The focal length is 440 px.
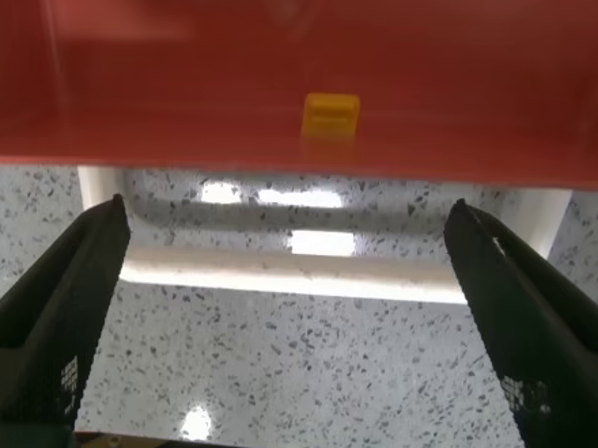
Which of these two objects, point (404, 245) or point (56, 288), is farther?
point (404, 245)

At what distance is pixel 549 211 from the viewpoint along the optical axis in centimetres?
16.3

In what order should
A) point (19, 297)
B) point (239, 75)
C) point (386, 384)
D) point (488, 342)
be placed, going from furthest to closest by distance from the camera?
1. point (386, 384)
2. point (239, 75)
3. point (488, 342)
4. point (19, 297)

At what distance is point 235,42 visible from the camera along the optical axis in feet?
0.49

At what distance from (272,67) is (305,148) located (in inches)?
2.00

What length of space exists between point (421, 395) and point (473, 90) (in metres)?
0.14

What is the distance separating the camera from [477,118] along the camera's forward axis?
162 mm

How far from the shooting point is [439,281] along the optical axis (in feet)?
0.50

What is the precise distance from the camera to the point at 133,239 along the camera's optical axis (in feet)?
0.58

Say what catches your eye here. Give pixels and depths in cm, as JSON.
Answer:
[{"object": "handle", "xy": [296, 274], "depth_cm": 14.9}, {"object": "open tray", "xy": [296, 67], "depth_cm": 15.3}]

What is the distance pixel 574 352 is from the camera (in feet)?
0.26

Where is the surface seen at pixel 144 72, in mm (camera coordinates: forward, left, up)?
(151, 54, 53)

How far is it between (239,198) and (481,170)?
9.1 centimetres

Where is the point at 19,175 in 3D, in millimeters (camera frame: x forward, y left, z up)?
(164, 110, 19)

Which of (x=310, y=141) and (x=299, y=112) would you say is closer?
(x=310, y=141)

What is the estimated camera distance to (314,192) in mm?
172

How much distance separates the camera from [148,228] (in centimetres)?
17.4

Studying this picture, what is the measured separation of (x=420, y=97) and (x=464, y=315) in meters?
0.10
